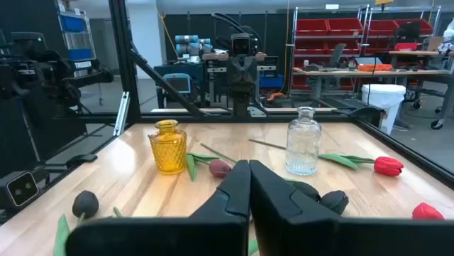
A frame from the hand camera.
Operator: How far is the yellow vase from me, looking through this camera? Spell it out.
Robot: Four hundred thirty-six millimetres
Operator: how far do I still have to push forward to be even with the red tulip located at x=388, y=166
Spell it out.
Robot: Two hundred eighty-four millimetres
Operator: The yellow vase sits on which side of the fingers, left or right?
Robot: Left
